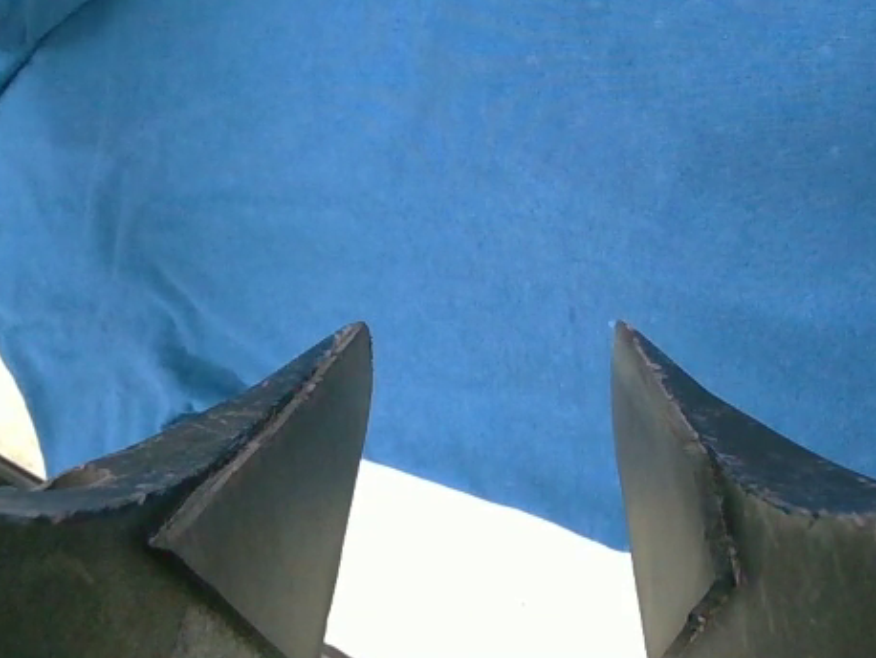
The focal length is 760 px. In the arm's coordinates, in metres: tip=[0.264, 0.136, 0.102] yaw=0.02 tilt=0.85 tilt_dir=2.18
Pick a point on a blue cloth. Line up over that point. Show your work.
Blue cloth: pixel (739, 77)
Where the gripper would land: (662, 260)
Offset right in the picture: about 0.020 m
Offset up in the picture: about 0.053 m
Picture right, in the arm's axes = (cos(yaw), sin(yaw)) = (cos(0.02), sin(0.02)) = (1.000, 0.020)
Picture up, in the arm's axes = (-sin(yaw), cos(yaw)) = (-0.020, 1.000)
Move = offset right * picture right + offset up * picture up = 0.020 * (1.000, 0.020) + 0.053 * (-0.020, 1.000) = (0.019, 0.053) m
Goal = tip + move = (0.264, 0.136) + (0.019, 0.053) = (0.283, 0.189) m
Distance to move = sqrt(0.019^2 + 0.053^2) = 0.056 m
Already lined up (within 0.02 m)? 0.056 >= 0.02, so no
